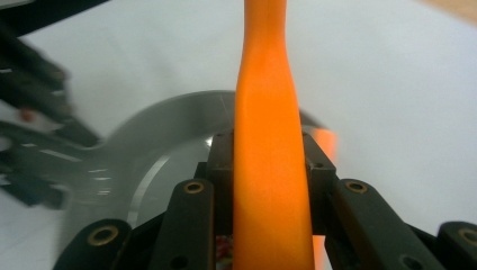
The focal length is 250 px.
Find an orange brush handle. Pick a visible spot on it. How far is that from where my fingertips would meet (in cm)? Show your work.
Where the fingertips would meet: at (257, 153), depth: about 11.2 cm
Orange brush handle: at (272, 221), depth: about 7.0 cm
Forward = object depth - fingertip depth = 7.0 - 11.2 = -4.2 cm
Right of the fingertips: about 0.1 cm
Down from the fingertips: about 1.6 cm
Straight-line distance = sqrt(forward^2 + right^2 + down^2) = sqrt((-4.2)^2 + 0.1^2 + 1.6^2) = 4.5 cm
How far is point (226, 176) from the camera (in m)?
0.079
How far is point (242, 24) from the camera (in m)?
0.269
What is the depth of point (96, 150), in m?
0.162
